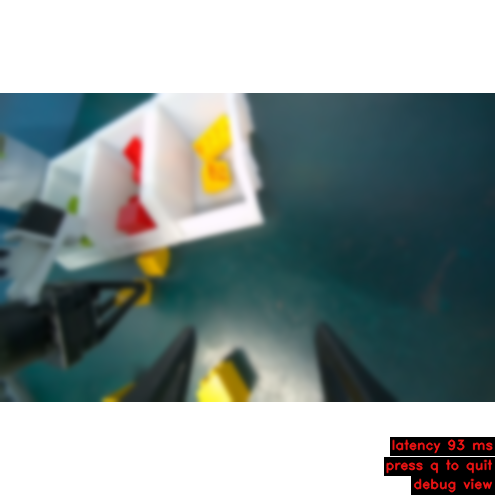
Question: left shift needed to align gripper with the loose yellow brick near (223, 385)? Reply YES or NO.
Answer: YES

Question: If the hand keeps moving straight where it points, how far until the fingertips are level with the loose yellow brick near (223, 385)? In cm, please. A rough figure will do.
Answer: Roughly 3 centimetres.

